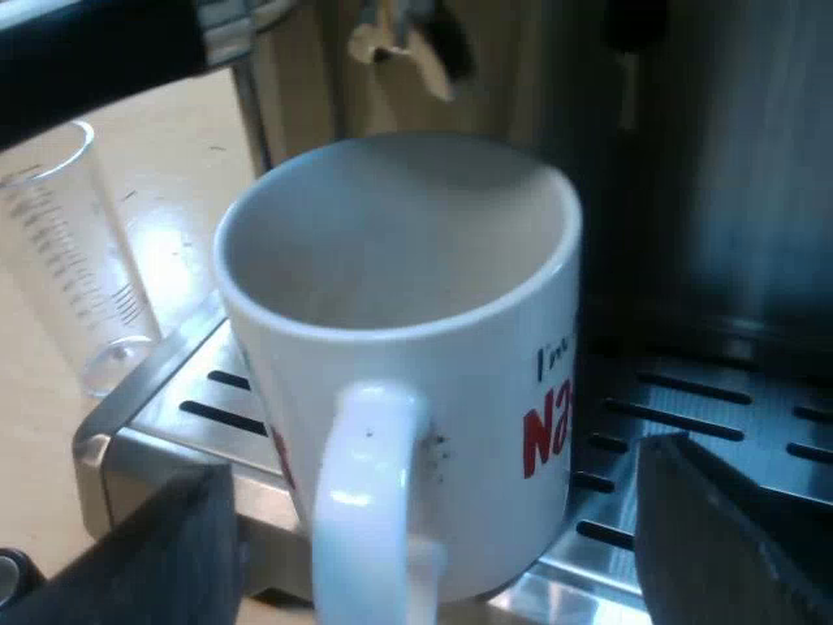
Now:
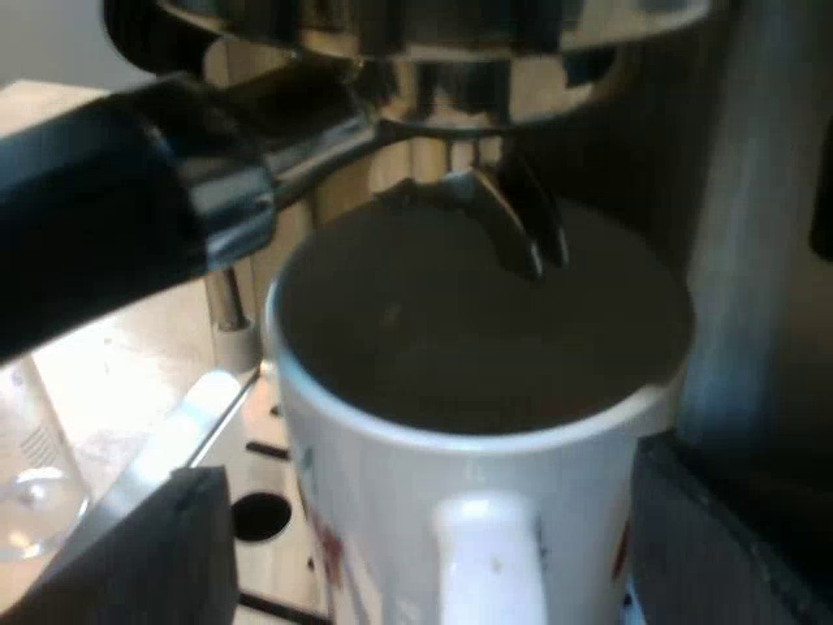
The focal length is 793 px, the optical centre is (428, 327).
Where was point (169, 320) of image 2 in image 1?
hidden
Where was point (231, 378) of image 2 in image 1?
hidden
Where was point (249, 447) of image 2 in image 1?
hidden
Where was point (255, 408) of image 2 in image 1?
hidden
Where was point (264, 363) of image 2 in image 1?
hidden
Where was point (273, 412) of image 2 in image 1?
hidden
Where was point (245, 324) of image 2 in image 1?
hidden
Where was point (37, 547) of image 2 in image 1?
hidden
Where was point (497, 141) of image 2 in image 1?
out of view
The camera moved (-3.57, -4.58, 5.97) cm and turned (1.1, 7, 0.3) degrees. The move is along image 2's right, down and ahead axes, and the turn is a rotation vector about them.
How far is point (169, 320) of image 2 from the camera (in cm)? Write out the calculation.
Same point in image 1: hidden, so can't triangulate
Depth by eye ≈ 38.4 cm
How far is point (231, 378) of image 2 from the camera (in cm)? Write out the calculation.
Same point in image 1: hidden, so can't triangulate
Depth by eye ≈ 27.2 cm
